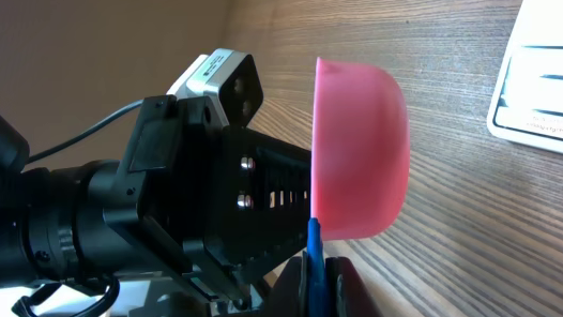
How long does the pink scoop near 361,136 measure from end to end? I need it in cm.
Physically, the pink scoop near 361,136 is about 6.4 cm in length.
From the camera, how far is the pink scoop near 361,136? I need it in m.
From the viewpoint of this photo, the pink scoop near 361,136 is 0.115 m away.
